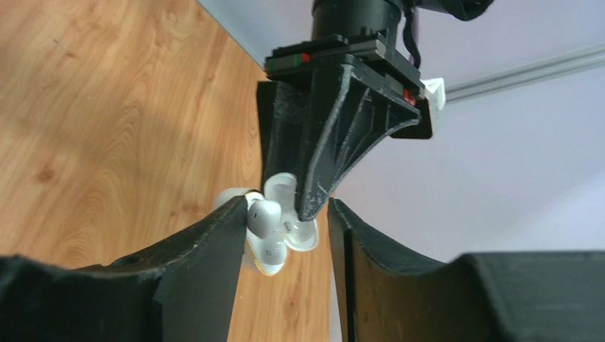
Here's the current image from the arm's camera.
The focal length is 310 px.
how far left-right is the white earbud at (x=263, y=213) relative to the hand
(Unit: m) No need to be exact.
0.01 m to the left.
